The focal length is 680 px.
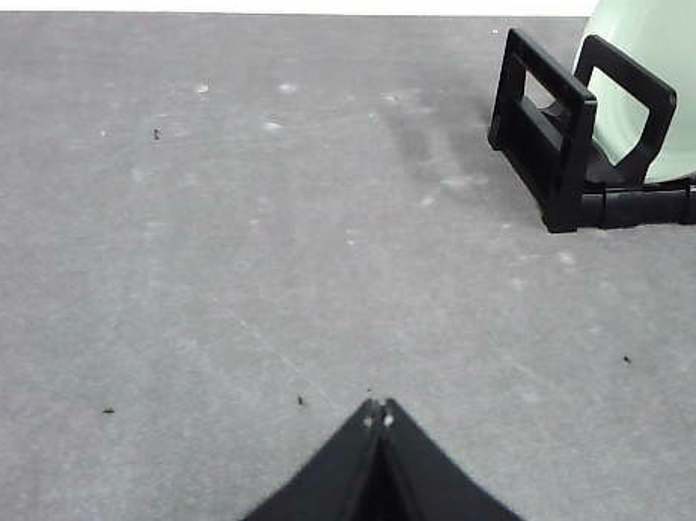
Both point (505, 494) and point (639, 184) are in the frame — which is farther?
point (639, 184)

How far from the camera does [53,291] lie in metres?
0.318

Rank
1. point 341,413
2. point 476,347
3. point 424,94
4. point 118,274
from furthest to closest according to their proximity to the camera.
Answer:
1. point 424,94
2. point 118,274
3. point 476,347
4. point 341,413

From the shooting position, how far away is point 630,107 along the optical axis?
16.91 inches

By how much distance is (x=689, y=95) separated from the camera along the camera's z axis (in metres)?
0.400

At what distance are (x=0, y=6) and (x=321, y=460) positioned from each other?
2.238 feet

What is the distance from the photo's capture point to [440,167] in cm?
43.8

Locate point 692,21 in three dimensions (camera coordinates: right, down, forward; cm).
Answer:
(21.0, -14.6, 41.6)

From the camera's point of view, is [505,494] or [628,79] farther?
[628,79]

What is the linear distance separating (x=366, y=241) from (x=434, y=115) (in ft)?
0.589

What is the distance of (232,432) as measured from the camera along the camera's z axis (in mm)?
255

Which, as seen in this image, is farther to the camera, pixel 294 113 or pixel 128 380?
pixel 294 113

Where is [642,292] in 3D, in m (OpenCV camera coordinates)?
(0.147, 0.016, 0.336)

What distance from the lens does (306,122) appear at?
484mm

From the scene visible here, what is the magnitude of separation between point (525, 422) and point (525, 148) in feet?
0.720

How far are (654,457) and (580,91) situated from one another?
0.614 ft

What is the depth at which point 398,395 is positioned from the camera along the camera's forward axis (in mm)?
274

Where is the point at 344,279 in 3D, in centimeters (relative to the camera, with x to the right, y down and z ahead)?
(-0.2, 0.9, 33.6)

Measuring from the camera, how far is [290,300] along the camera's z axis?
1.051ft

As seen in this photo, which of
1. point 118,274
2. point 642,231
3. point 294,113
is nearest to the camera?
point 118,274

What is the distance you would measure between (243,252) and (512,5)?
0.512 m

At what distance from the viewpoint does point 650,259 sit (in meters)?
0.361

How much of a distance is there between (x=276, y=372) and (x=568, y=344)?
0.131 m
